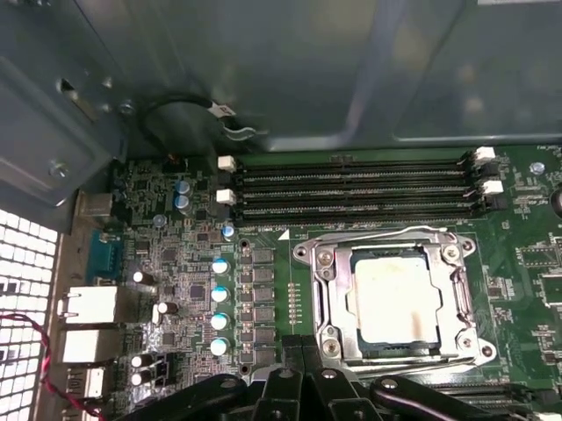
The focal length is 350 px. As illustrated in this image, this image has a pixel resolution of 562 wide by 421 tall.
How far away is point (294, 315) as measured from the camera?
0.19 m

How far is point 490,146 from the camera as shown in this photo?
0.21 m

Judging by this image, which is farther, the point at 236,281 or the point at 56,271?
the point at 236,281

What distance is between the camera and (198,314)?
0.19m

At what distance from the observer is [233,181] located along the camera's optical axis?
0.20 m

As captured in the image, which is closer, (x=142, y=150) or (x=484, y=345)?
(x=484, y=345)

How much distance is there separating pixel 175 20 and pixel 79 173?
76 mm

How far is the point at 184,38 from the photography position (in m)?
0.13

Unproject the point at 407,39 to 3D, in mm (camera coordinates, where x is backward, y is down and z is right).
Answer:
(-134, -68, 50)

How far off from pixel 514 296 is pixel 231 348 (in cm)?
15.5

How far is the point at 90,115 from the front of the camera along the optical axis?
14.4 cm

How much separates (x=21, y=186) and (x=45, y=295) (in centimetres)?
5.0

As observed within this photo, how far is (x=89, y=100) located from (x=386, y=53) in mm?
124

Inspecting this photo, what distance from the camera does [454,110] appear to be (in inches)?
7.14

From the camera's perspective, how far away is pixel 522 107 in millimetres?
181

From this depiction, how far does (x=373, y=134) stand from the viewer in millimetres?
203

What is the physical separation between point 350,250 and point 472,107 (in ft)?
0.32

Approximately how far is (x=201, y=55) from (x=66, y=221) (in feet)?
0.34

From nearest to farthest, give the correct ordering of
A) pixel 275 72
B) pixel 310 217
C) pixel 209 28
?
pixel 209 28
pixel 275 72
pixel 310 217

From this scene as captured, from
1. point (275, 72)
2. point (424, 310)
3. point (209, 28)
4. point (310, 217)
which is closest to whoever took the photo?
point (209, 28)

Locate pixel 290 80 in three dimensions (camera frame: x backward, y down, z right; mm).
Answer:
(-157, -61, 5)

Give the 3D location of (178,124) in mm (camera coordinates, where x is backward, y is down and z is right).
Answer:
(-178, -46, -52)

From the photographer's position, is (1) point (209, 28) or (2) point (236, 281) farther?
(2) point (236, 281)
